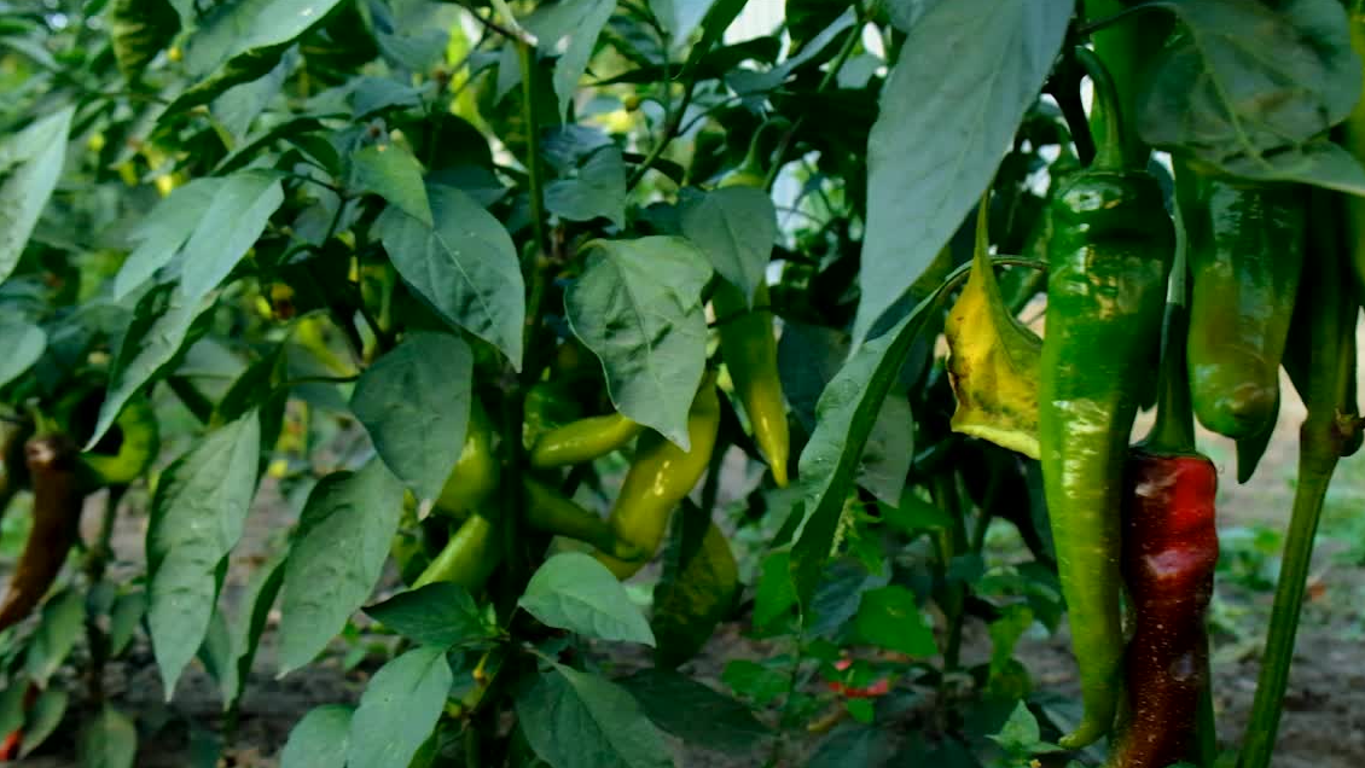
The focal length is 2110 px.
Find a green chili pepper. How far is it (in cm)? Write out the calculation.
Location: (1101, 388)
Edges: (1075, 746), (1101, 67)
Span in the image = √((1101 − 1075)² + (746 − 67)²) = 679 px
Real span ≈ 18.3 cm
Depth = focal length × real span ÷ span in the image = 2110 × 18.3 ÷ 679 = 56.9 cm
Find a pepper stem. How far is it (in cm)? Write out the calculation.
Location: (1111, 116)
Edges: (1088, 47), (1122, 170)
Span in the image = √((1122 − 1088)² + (170 − 47)²) = 128 px
Real span ≈ 3.4 cm
Depth = focal length × real span ÷ span in the image = 2110 × 3.4 ÷ 128 = 56.0 cm
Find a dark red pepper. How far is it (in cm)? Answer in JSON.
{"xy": [1157, 606], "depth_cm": 58.2}
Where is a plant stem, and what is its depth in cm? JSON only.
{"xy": [1285, 606], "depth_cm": 59.2}
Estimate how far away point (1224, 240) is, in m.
0.565
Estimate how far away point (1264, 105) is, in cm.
50.5
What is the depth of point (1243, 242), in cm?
56.0
